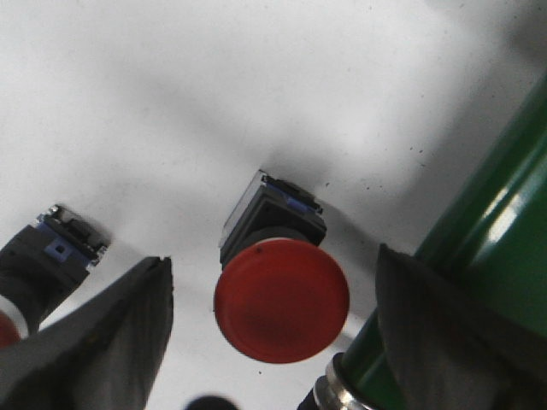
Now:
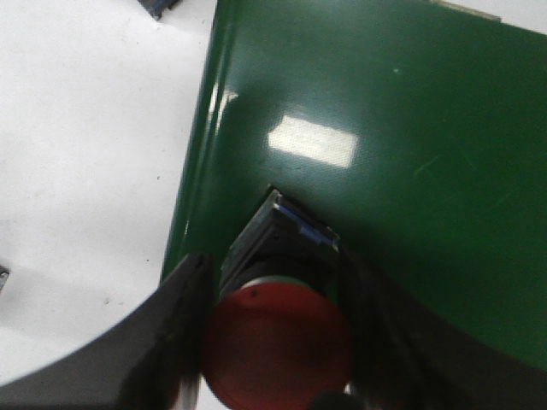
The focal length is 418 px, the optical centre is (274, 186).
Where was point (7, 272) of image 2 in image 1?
[105, 246]
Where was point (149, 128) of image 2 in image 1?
[342, 122]
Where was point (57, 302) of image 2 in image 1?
hidden
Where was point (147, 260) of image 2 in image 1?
hidden
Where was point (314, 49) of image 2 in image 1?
out of view
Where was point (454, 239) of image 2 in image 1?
out of view
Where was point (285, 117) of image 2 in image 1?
out of view
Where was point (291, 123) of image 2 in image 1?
out of view
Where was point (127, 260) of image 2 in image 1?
hidden
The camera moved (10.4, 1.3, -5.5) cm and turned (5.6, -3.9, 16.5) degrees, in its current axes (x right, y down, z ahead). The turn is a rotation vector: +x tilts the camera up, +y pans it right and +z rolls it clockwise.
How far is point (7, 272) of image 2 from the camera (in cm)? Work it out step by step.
Match in image 1: (105, 246)
Lens distortion: small
With the camera's turn undone = (105, 246) rotated by (-5.6, 3.9, -16.5) degrees = (163, 328)
Parallax in x = 163 - 7 = 156 px
Pixels from centre = 163 - 274 = -111 px
Depth = (focal length * move right - pixels from centre * move ahead) / parallax = (418 * 10.4 - (-111) * (-5.5)) / 156 = (4347.2 - 610.5) / 156 = 3736.7 / 156 = 24.0 cm
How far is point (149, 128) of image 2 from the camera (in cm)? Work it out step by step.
Match in image 1: (342, 122)
Lens distortion: small
With the camera's turn undone = (342, 122) rotated by (-5.6, 3.9, -16.5) degrees = (355, 142)
Parallax in x = 355 - 149 = 206 px
Pixels from centre = 355 - 274 = 81 px
Depth = (focal length * move right - pixels from centre * move ahead) / parallax = (418 * 10.4 - 81 * (-5.5)) / 206 = (4347.2 - (-445.5)) / 206 = 4792.7 / 206 = 23.3 cm
